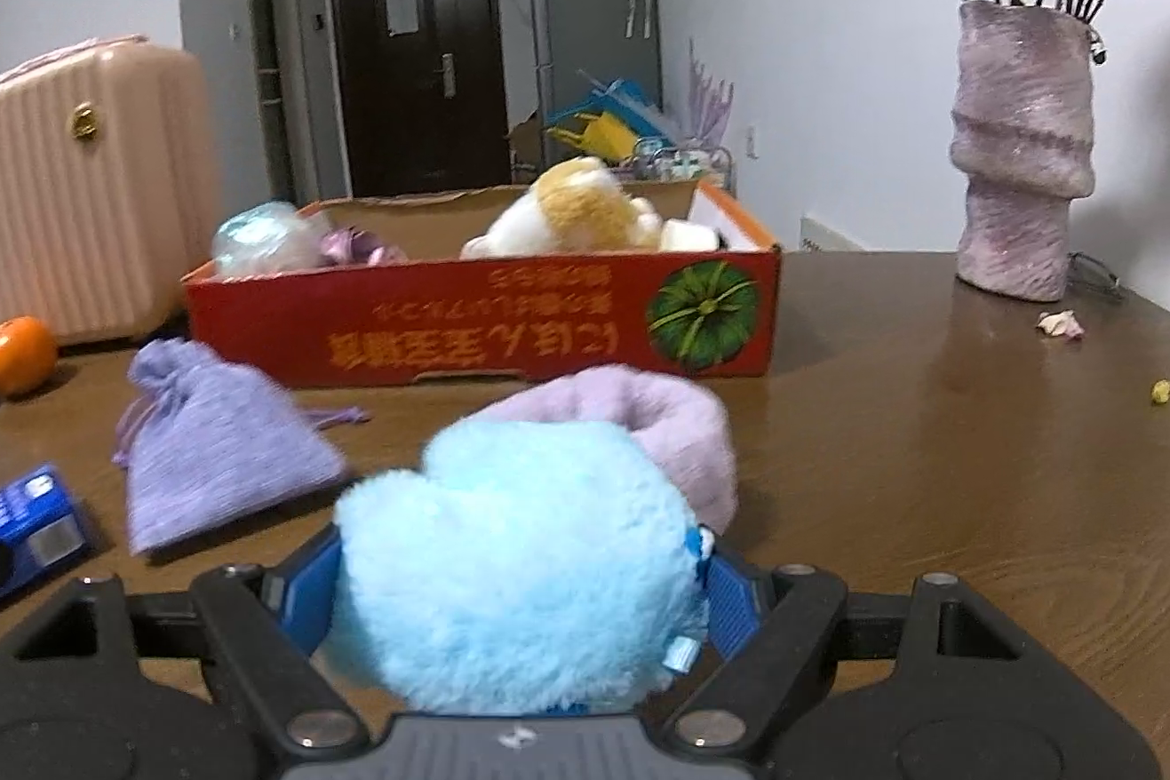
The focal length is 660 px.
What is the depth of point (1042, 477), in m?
0.23
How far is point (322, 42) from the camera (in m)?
4.04
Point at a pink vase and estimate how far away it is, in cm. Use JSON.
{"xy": [1023, 137], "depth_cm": 37.2}
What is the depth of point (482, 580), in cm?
11.0
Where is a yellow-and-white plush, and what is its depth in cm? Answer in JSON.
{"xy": [574, 209], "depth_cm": 40.8}
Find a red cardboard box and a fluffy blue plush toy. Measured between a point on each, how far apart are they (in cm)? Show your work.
Red cardboard box: pixel (431, 317), depth: about 33.8 cm
Fluffy blue plush toy: pixel (525, 574), depth: about 11.0 cm
Difference in the image plane: about 8.0 cm
Depth difference = 33.8 - 11.0 = 22.8 cm
Distance = sqrt(difference in the image plane^2 + depth difference^2) = sqrt(8.0^2 + 22.8^2) = 24.2 cm
